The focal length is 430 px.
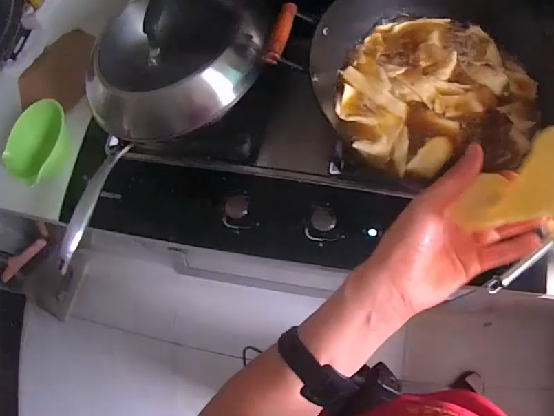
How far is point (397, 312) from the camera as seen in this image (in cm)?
30.7

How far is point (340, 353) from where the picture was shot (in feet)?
1.030

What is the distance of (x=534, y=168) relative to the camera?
0.922 feet

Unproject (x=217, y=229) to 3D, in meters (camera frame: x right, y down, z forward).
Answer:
(-0.101, 0.034, 0.709)

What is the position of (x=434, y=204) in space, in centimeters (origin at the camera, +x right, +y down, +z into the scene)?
(11.5, -0.3, 29.6)

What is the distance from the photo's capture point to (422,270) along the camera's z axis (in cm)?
30.4

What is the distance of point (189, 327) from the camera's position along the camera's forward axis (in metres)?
1.448

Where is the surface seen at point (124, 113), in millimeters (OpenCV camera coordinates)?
(-239, -137, 605)

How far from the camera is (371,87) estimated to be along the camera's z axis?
0.618 meters

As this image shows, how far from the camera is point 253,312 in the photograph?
143.6 centimetres

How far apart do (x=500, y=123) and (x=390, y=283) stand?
0.413m

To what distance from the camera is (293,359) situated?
32.5 centimetres

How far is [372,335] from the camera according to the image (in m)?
0.314
